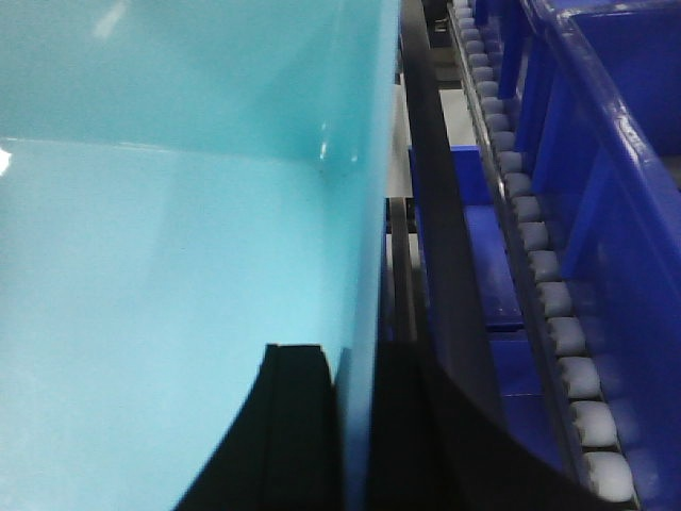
Input: How far are the point at x=645, y=101 and the point at x=331, y=263 from each other (cm)? Tell me briefly.
Output: They're about 42.1 centimetres apart.
Input: Could you work out the distance between the point at x=126, y=415 and the point at x=184, y=291 (cm)? Tell me briefly.
Output: I'd say 5.4 centimetres.
Input: So how far away from us is the point at x=420, y=473 in this picture (cm)? Tell me briefly.
Output: Its depth is about 7.5 centimetres.
Input: Report the point-to-point distance between the point at x=629, y=378 and the point at x=420, y=473. I need it in cm. Tell me briefly.
Output: 32.5 centimetres
Input: How far away from the viewer does the point at x=428, y=212 sit (cm)? Tell me briefly.
Output: Around 47.0 centimetres.
Input: Check: the point at x=645, y=101 nearer than 30 centimetres to camera? True or false?
Output: False.
